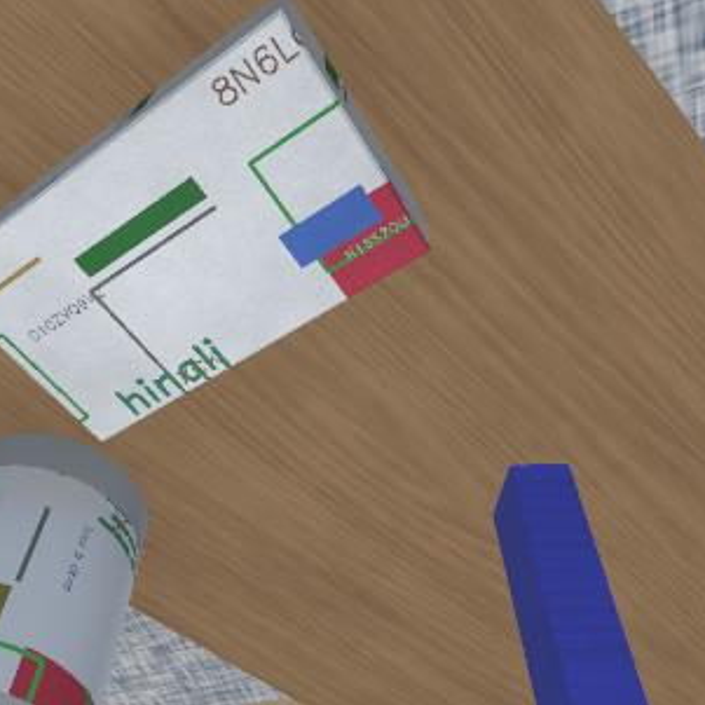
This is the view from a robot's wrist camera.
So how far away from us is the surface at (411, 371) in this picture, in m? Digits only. 0.216
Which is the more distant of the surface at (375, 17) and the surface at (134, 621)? surface at (134, 621)
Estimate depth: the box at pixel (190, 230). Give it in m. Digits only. 0.162
